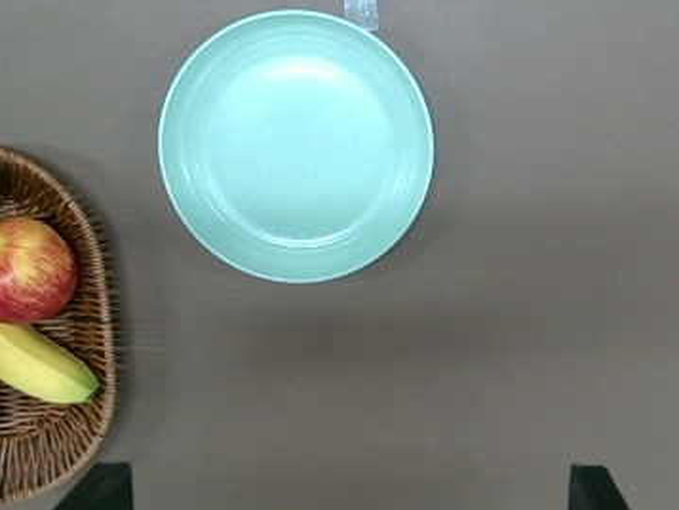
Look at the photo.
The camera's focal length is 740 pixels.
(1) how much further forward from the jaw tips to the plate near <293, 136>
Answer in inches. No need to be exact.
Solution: ~16 in
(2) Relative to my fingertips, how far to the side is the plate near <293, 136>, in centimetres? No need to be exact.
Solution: left: 7 cm
